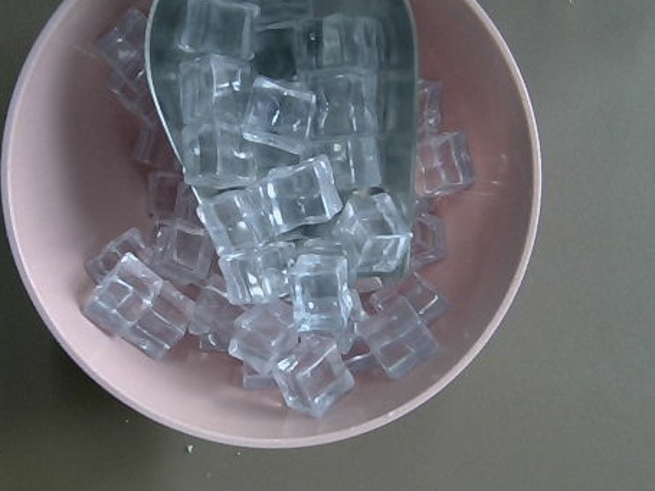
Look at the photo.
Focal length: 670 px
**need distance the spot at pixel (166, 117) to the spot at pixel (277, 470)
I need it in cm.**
19.2

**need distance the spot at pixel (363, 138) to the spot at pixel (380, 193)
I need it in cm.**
2.2

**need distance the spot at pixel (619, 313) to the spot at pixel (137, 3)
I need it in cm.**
28.4

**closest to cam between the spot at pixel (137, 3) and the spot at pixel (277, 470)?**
spot at pixel (137, 3)

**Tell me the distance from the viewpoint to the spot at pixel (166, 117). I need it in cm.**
25.2

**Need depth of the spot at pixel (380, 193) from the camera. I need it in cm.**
26.5

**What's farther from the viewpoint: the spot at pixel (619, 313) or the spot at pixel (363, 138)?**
spot at pixel (619, 313)

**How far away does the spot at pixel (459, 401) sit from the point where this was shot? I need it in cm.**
35.4

